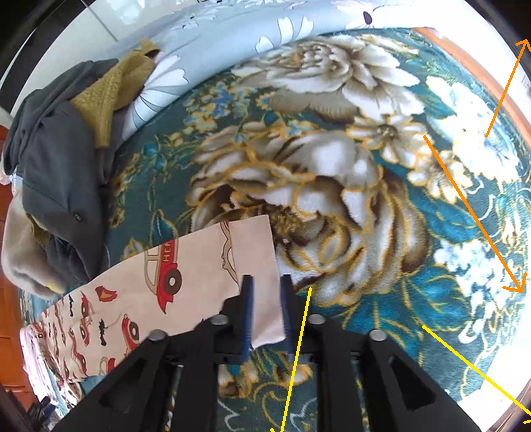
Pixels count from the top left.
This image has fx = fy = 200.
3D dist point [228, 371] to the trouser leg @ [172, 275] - 3.9 inches.
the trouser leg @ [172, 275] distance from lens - 6.7 inches.
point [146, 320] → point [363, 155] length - 10.3 inches.
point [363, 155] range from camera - 6.3 inches.
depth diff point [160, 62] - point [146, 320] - 2.6 inches.
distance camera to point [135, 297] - 6.9 inches.
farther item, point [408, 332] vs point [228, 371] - Point [228, 371].
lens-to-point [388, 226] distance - 5.5 inches.
